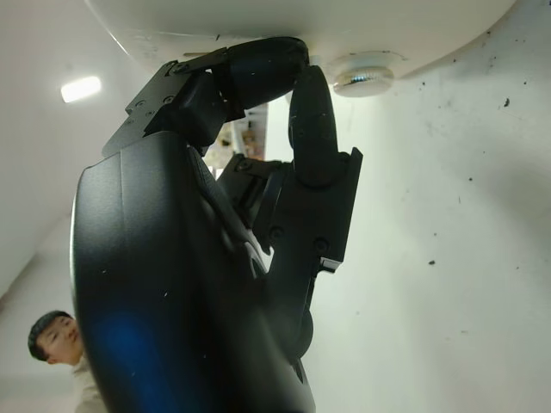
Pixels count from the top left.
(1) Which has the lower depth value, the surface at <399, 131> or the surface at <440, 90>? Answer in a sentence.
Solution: Comparing the surface at <399, 131> and the surface at <440, 90>, the smaller distance from the camera belongs to the surface at <440, 90>.
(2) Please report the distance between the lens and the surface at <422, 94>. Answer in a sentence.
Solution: From the lens, the surface at <422, 94> is about 142 millimeters away.
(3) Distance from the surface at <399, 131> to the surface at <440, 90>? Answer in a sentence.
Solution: The surface at <440, 90> and the surface at <399, 131> sit about 34 millimeters from each other.
